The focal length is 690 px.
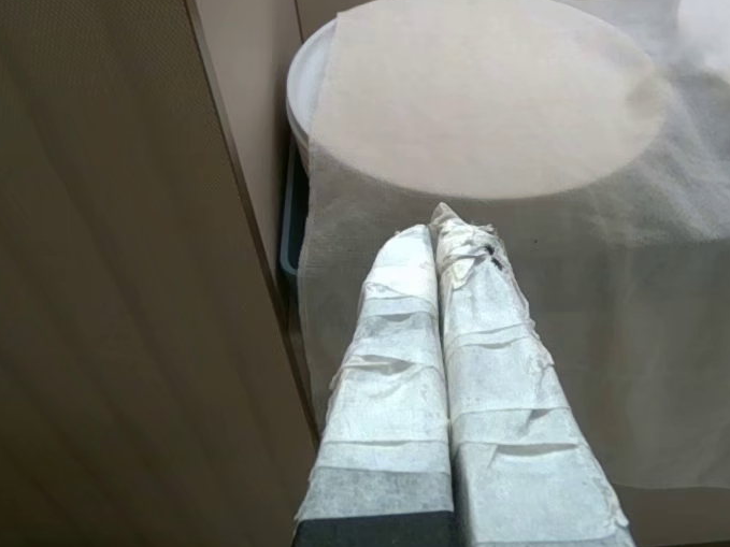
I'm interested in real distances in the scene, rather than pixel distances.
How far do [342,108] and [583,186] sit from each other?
0.151 meters

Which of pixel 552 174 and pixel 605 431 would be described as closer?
pixel 552 174

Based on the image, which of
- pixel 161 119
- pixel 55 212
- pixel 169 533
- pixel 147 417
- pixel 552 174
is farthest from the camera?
pixel 169 533

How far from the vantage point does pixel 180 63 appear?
278mm

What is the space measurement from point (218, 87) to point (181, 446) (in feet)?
0.916

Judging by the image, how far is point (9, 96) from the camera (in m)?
0.287

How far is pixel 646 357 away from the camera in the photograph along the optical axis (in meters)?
0.433

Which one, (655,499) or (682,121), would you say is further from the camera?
(655,499)

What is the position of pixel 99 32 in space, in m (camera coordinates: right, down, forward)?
(-0.102, -0.092, 0.268)

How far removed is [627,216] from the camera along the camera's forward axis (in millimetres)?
379

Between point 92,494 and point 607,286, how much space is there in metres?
0.401

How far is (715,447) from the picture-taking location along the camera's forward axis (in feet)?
1.678

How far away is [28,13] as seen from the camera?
0.860 ft

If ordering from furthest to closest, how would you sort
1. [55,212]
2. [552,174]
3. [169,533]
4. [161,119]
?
1. [169,533]
2. [552,174]
3. [55,212]
4. [161,119]

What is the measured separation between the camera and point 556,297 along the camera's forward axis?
39.9cm

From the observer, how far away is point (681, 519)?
62.0 centimetres

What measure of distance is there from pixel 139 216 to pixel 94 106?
0.060 meters

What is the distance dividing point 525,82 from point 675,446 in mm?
289

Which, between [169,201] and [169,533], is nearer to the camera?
[169,201]

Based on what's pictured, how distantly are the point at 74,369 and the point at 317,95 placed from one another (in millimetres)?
223

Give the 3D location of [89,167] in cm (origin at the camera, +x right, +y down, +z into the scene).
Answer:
(-12.3, -4.7, 31.3)

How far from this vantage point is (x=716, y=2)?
474mm

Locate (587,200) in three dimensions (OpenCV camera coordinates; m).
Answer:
(0.121, -0.039, 0.376)
